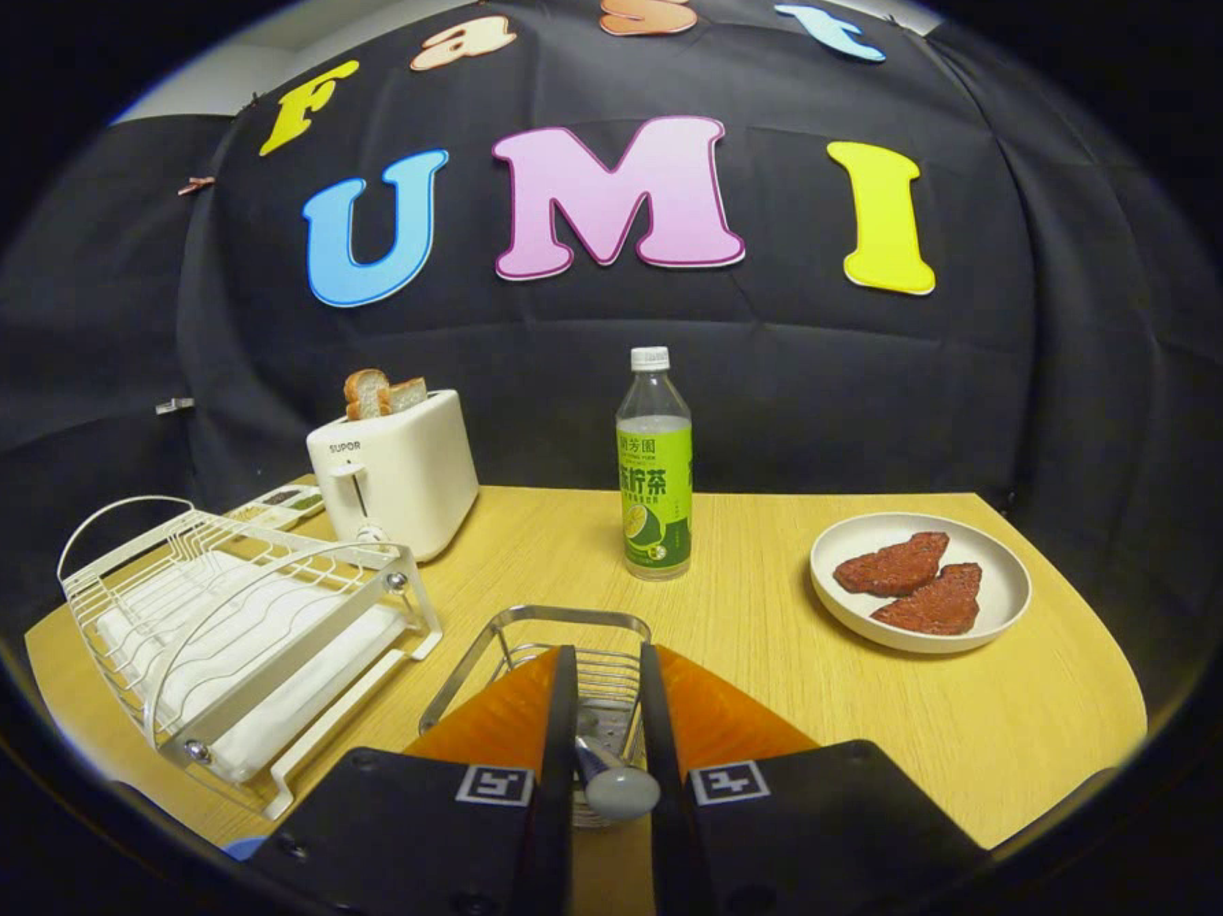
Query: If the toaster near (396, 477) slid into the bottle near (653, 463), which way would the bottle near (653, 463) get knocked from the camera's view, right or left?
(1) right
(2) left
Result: (1) right
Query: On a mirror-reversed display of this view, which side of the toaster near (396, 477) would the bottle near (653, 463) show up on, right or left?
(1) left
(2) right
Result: (1) left
